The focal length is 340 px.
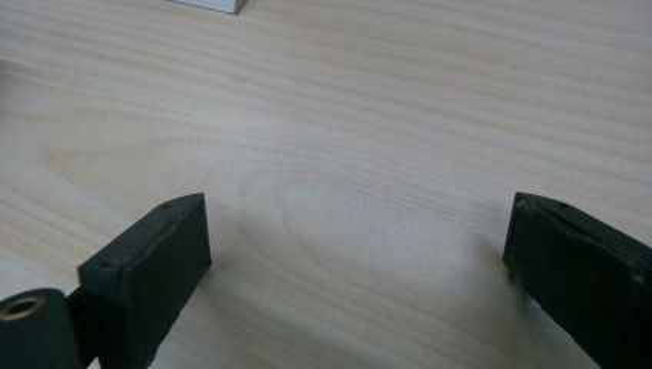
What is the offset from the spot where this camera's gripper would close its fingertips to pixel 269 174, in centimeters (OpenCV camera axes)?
(-2.8, -1.0, 0.2)

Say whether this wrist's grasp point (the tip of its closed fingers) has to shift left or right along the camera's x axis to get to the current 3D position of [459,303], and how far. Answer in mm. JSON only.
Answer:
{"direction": "right", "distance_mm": 28}

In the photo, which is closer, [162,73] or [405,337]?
[405,337]

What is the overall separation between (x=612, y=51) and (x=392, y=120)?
100 mm

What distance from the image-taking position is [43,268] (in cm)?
10.1

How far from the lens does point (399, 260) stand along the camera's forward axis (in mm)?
99

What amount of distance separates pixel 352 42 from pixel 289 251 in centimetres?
9.6

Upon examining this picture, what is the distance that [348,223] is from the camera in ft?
0.34

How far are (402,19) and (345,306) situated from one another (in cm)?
12.8

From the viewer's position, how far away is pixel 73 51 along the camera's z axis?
14.9 cm

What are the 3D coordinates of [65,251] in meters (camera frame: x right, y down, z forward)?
(-0.081, 0.021, 0.103)

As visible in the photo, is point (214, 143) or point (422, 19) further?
point (422, 19)

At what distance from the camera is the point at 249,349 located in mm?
88

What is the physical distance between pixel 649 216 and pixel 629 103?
0.05 m

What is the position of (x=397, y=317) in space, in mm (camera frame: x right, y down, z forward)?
(20, 36, 91)

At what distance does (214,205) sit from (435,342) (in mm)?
77

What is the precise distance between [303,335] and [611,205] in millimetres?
103

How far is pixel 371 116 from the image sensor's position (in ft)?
0.41

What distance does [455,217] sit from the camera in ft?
0.34

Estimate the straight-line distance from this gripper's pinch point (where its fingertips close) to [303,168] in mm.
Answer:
20

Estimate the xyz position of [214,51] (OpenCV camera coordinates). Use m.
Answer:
(-0.048, -0.058, 0.145)

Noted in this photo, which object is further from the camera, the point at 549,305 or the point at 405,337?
the point at 405,337

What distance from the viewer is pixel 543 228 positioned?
0.07 m

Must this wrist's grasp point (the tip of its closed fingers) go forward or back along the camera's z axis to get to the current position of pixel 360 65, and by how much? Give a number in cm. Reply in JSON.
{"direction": "forward", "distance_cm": 2.6}

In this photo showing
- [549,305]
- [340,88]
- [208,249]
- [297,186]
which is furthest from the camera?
[340,88]

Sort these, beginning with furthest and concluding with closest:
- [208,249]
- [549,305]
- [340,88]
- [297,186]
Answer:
[340,88]
[297,186]
[208,249]
[549,305]

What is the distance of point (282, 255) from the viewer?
0.329 ft
